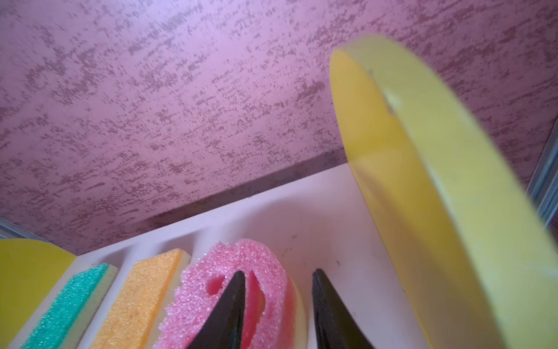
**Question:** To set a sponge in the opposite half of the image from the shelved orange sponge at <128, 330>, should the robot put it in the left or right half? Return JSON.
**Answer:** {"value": "right"}

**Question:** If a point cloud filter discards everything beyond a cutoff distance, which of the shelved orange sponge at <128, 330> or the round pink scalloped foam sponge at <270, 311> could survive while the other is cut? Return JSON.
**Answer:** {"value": "the round pink scalloped foam sponge"}

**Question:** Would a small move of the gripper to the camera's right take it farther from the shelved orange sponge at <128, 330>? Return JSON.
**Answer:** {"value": "yes"}

